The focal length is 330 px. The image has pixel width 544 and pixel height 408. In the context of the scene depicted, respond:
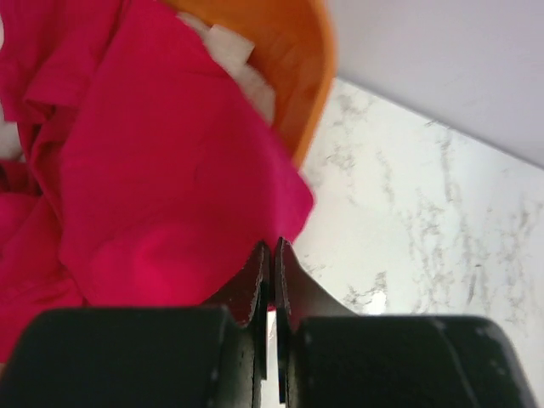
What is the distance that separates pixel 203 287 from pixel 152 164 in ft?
0.377

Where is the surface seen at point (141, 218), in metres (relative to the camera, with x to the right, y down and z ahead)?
(-0.097, 0.010, 0.238)

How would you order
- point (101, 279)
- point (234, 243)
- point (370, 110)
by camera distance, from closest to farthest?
point (234, 243) < point (101, 279) < point (370, 110)

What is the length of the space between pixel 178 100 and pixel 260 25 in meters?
0.096

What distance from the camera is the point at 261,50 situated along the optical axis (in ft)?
1.025

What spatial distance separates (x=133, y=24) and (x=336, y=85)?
0.784 feet

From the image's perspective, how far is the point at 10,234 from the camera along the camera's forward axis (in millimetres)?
232

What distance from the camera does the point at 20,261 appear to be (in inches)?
8.89

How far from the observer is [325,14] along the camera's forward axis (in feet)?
0.740

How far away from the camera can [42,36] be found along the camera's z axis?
0.261 metres

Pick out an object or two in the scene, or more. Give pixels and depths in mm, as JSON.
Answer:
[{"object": "magenta-pink t-shirt", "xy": [170, 187], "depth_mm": 251}]

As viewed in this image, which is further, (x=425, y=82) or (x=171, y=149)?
(x=425, y=82)

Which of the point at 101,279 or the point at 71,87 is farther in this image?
the point at 71,87

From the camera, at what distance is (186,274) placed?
0.693 ft

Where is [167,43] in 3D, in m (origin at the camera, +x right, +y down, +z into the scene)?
(-0.094, -0.139, 0.283)

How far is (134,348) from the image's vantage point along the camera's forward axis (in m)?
0.031

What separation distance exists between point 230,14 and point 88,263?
0.237 m

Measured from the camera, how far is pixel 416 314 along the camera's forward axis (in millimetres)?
33
